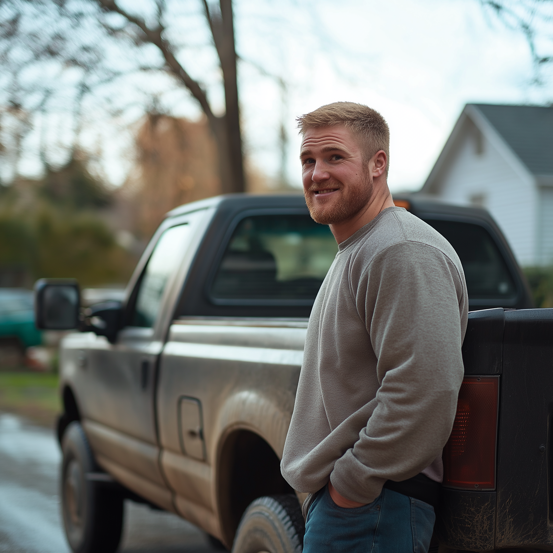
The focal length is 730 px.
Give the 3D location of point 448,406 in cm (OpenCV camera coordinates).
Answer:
(38, 29, 162)

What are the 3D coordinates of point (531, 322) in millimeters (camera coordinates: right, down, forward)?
(628, 113, 1795)

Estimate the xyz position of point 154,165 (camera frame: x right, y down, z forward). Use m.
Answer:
(-2.21, -2.00, 13.20)

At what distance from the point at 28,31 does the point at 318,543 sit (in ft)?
29.7

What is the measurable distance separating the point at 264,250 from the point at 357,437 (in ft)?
7.77

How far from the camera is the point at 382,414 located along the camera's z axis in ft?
5.34

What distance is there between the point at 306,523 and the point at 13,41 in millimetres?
8965

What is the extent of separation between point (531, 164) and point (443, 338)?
18835 millimetres

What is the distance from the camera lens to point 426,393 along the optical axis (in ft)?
5.24

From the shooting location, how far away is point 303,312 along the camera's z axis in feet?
12.4

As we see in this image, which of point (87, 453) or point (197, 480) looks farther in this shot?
point (87, 453)

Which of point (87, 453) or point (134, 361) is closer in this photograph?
point (134, 361)

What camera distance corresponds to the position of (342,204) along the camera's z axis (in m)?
1.86

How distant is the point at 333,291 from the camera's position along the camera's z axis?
1.83 meters

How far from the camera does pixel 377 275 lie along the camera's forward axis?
1.69m

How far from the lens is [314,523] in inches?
72.1

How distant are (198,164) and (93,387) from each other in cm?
1830

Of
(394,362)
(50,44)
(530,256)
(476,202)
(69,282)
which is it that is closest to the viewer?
(394,362)

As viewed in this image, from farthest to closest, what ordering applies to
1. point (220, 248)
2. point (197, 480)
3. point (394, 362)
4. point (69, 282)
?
point (69, 282), point (220, 248), point (197, 480), point (394, 362)

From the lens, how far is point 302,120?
1.94m

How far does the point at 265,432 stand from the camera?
2537 millimetres

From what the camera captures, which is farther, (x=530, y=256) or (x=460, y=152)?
(x=460, y=152)

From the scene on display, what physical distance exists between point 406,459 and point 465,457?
0.84ft
